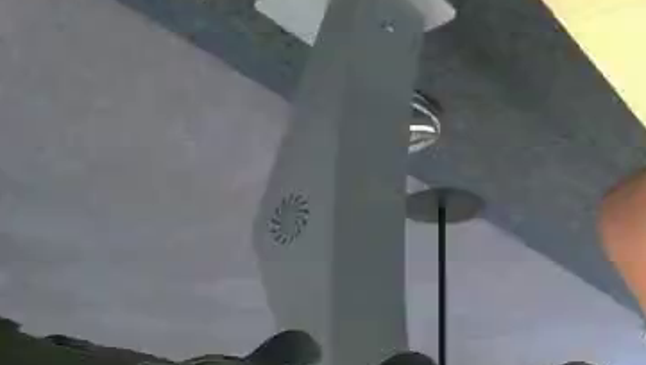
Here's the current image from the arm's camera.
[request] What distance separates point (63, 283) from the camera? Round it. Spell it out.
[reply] three hundred fifty-eight centimetres
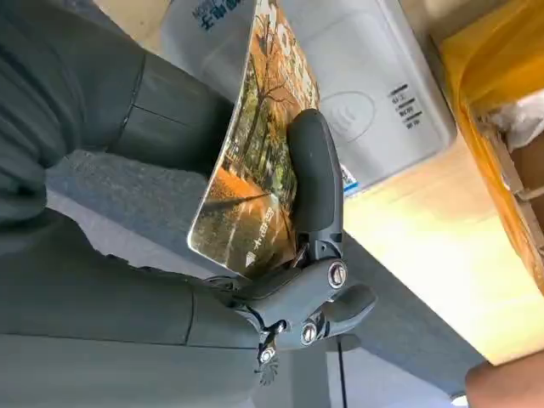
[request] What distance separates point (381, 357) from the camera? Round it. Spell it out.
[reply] two hundred fifty-seven centimetres
